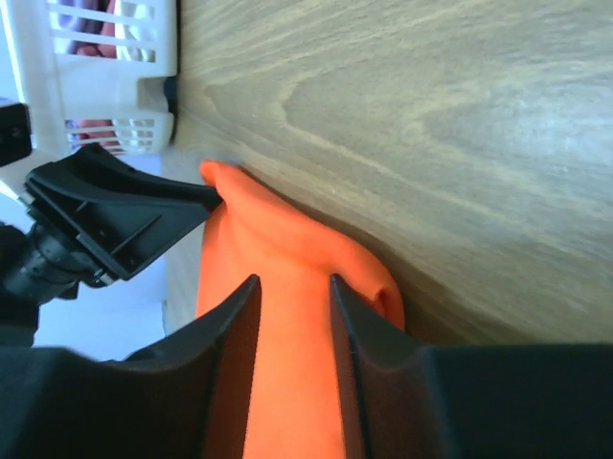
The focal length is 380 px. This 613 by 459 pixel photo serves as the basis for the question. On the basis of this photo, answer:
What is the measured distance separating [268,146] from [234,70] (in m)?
0.087

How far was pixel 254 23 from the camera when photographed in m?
0.235

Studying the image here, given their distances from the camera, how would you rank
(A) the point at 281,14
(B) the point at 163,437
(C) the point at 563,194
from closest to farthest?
(B) the point at 163,437 < (C) the point at 563,194 < (A) the point at 281,14

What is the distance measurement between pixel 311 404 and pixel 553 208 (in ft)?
0.437

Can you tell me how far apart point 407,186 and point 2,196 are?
2.552 feet

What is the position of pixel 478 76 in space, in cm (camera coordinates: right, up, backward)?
(4.5, 4.1, -9.9)

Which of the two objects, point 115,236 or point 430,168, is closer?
point 430,168

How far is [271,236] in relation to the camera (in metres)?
0.197

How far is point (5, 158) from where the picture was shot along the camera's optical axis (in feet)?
0.884

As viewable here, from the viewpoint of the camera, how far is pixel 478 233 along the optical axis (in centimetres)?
10.3

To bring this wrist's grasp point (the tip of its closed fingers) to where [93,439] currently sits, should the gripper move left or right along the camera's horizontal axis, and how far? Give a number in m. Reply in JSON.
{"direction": "left", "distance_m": 0.020}

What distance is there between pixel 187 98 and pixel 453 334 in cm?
41.2

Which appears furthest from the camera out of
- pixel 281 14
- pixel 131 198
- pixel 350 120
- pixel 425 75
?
pixel 131 198

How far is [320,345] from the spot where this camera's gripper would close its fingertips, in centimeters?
3.7

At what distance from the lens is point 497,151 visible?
96 millimetres

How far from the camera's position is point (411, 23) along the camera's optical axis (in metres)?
0.119

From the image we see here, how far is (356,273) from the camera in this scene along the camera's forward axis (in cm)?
13.5

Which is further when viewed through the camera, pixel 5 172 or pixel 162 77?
pixel 162 77

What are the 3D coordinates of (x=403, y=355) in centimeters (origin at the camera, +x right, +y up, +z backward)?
(1.8, -2.4, -7.2)

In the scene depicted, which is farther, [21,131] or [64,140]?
[64,140]

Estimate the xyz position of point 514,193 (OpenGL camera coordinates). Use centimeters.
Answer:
(5.1, 0.9, -9.3)

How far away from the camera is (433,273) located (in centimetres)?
11.9

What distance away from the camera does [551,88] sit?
0.083 metres

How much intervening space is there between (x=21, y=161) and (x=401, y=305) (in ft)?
1.004

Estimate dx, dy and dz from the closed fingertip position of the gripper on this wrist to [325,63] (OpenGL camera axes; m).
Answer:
(0.013, 0.094, -0.017)

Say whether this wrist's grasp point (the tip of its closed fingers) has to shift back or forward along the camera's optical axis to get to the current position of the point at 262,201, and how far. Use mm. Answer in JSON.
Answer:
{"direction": "forward", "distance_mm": 61}

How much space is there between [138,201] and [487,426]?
276mm
